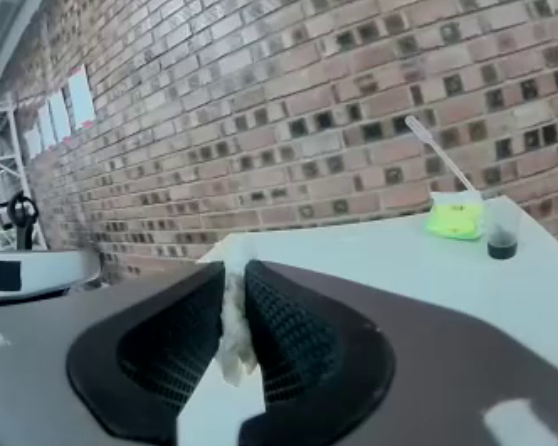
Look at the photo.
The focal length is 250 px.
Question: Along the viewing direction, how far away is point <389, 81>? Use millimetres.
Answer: Approx. 534 mm

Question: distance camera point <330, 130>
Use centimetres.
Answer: Approx. 63.2 cm

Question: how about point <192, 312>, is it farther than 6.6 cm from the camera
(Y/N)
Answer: Y

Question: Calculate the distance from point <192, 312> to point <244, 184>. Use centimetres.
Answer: Approx. 71.8 cm

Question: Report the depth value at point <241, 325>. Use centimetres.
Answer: Approx. 11.4 cm

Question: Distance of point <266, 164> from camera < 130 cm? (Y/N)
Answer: Y

